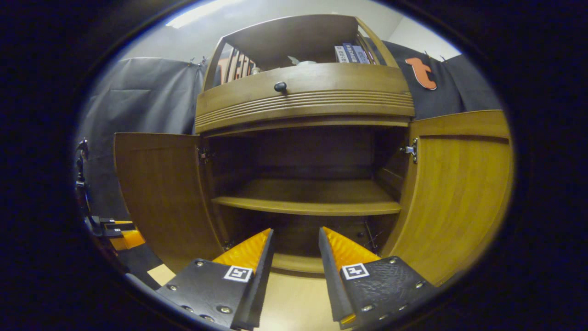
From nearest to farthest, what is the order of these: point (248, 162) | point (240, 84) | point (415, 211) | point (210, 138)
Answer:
point (415, 211) → point (240, 84) → point (210, 138) → point (248, 162)

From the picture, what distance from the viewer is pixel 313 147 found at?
0.61 m

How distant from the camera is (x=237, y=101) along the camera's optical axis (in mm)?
297

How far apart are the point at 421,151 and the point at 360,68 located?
231 millimetres

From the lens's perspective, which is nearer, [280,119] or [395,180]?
[280,119]

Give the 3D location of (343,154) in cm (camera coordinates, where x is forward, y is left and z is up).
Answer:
(58.6, -20.4, 7.0)

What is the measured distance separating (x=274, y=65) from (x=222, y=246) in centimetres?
100.4

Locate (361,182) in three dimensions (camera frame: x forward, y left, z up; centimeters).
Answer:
(52.1, -25.4, -5.6)

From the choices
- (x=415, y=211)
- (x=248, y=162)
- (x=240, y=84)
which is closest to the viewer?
(x=415, y=211)

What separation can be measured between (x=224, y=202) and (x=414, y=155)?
1.600 ft

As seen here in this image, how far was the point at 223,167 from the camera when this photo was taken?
1.495ft

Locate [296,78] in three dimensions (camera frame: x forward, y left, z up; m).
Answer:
(0.262, -0.003, 0.221)

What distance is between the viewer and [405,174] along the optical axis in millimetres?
269

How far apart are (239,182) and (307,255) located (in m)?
0.42

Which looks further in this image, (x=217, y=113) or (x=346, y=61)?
(x=346, y=61)

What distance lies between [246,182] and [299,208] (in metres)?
0.32

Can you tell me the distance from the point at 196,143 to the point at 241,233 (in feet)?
1.45

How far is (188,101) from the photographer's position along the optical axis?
657 mm

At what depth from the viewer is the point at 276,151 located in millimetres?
648

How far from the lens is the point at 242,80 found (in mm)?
291

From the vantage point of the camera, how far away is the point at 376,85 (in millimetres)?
223

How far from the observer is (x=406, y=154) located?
0.854ft

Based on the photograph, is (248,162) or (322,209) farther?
(248,162)
